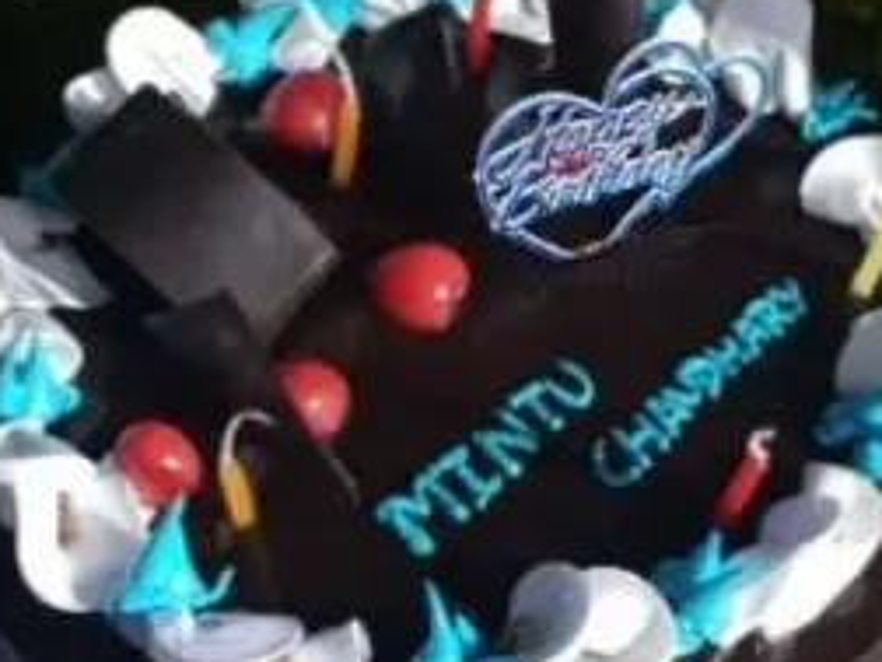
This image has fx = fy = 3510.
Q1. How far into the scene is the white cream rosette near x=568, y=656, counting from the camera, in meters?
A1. It's roughly 0.705 meters from the lens.

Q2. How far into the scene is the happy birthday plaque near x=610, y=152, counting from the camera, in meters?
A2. It's roughly 0.774 meters from the lens.

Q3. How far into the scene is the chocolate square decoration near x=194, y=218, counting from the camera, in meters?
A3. It's roughly 0.762 meters from the lens.

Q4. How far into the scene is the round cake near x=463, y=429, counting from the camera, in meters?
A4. It's roughly 0.763 meters from the lens.

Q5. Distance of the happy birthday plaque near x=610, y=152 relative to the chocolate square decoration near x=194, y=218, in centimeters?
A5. Estimated: 9.3 centimeters.

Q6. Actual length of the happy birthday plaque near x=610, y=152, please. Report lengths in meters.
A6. Around 0.070 meters, longest side.

